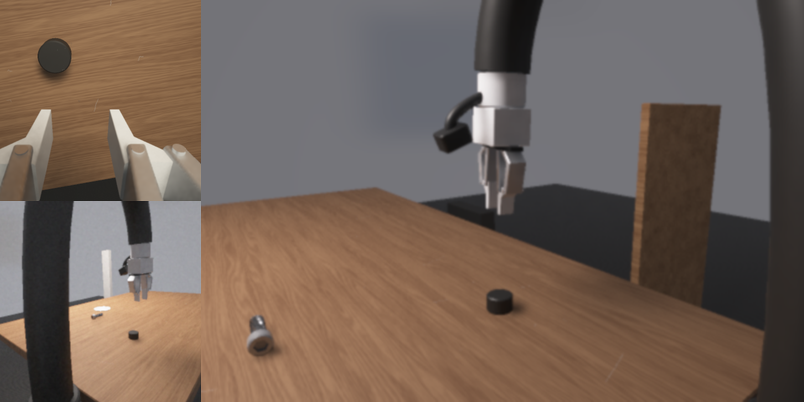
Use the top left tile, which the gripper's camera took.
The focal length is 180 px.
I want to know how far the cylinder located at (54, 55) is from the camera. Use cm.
The depth is 18.4 cm.
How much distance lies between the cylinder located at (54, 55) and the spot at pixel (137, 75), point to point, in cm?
roughly 10.5 cm
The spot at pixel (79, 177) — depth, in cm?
Roughly 29.7 cm.
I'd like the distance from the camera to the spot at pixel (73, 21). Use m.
It's 0.192 m away.
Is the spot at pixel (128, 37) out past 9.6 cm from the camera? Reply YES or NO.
YES
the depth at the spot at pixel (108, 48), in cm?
The camera is 21.0 cm from the spot at pixel (108, 48).
